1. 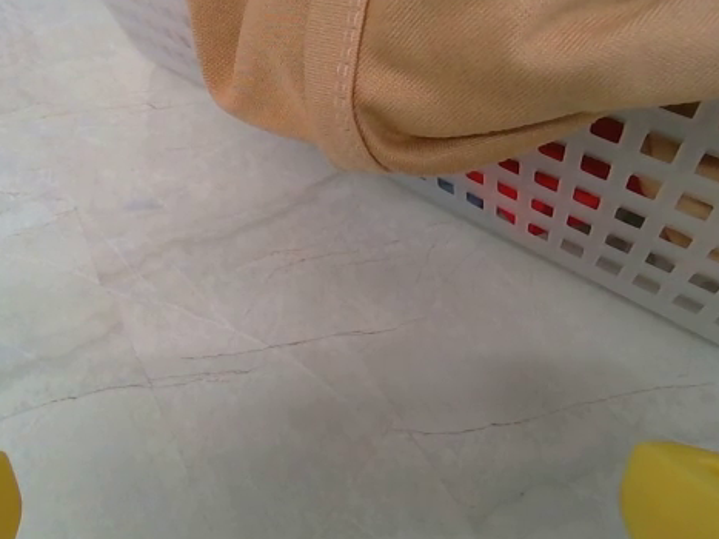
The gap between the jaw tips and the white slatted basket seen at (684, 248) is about 11 centimeters.
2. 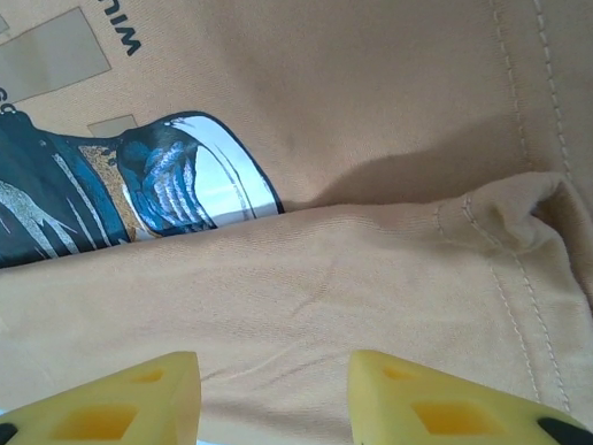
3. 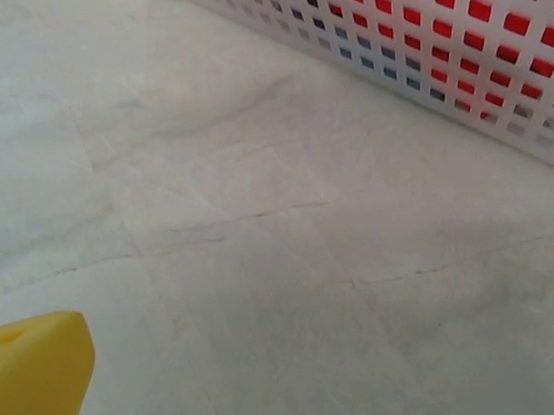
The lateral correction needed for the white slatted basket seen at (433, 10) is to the right.
